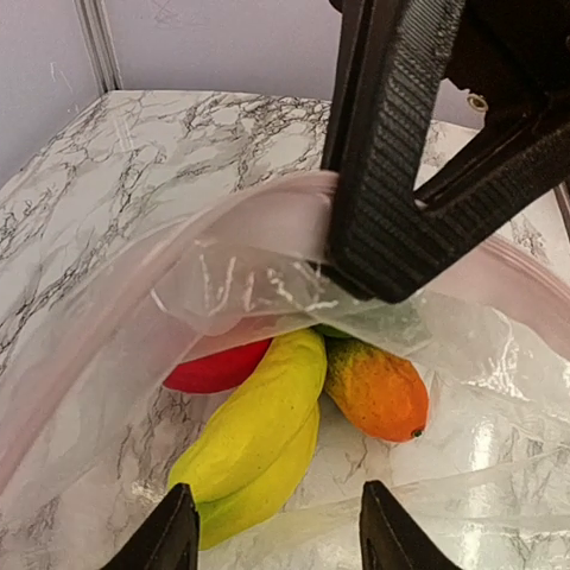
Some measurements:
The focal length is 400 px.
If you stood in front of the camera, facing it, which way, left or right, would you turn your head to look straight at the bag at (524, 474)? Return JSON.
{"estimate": "left"}

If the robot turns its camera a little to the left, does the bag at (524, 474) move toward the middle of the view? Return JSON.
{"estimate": "no"}

